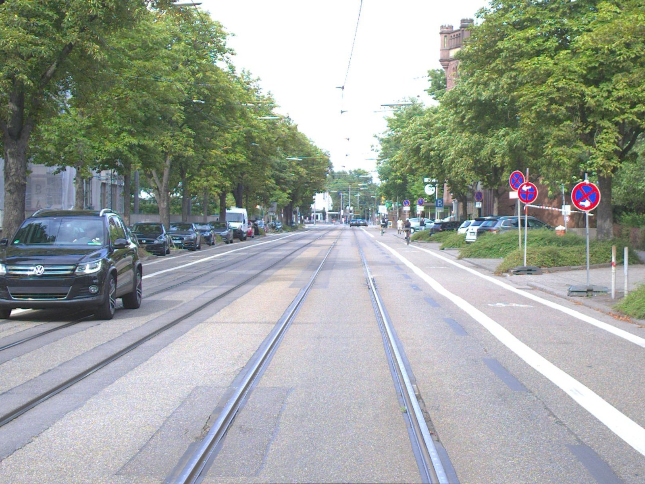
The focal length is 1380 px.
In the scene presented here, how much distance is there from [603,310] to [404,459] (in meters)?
16.4

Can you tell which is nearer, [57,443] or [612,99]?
[57,443]

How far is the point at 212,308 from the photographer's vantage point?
2314 centimetres

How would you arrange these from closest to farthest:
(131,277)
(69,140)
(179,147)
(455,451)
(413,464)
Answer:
(413,464) → (455,451) → (131,277) → (69,140) → (179,147)

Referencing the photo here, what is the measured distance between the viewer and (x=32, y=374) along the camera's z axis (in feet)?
43.9

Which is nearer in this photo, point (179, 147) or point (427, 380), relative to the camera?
point (427, 380)

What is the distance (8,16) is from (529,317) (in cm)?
1665

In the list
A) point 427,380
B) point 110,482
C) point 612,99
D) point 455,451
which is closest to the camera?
point 110,482

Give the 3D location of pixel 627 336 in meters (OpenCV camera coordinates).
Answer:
(4.14, 1.28, 18.74)

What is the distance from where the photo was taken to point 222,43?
64.5 m

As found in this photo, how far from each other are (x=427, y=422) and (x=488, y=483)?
2.64 m

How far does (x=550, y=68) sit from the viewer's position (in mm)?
40166

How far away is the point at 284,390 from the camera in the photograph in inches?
479

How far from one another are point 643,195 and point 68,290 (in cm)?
4281

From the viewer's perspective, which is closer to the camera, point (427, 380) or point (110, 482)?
point (110, 482)

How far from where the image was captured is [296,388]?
1230 centimetres

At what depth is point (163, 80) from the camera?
4550cm

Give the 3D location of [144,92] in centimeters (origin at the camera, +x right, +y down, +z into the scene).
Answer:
(-581, -486, 4526)

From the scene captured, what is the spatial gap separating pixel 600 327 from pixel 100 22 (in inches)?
695

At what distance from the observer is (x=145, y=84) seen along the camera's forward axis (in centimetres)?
4573

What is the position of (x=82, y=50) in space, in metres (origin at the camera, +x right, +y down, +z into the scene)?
(-6.17, -4.88, 35.50)

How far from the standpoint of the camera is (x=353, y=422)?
10353 mm

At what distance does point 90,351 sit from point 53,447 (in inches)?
254
